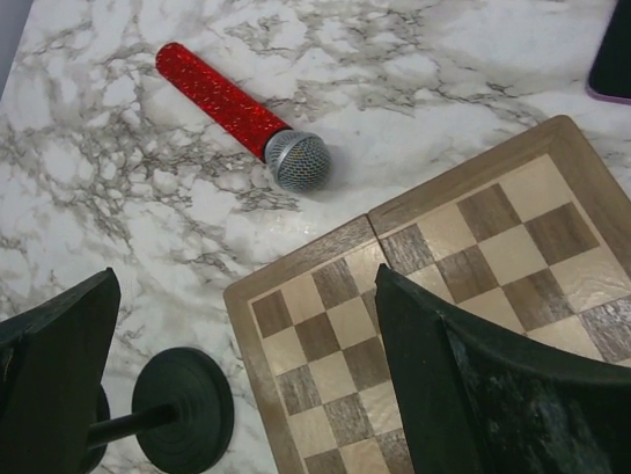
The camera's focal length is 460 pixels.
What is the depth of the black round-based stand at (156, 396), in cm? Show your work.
Real size ≈ 9.8 cm
Edge pixels: (155, 465), (158, 354)
Size in pixels = √((158 - 155)² + (465 - 354)²) = 111 px
Depth = focal length · real size / size in pixels = 460 · 9.8 / 111 = 40.6 cm
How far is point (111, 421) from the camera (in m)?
0.344
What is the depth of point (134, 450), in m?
0.446
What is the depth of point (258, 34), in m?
0.455
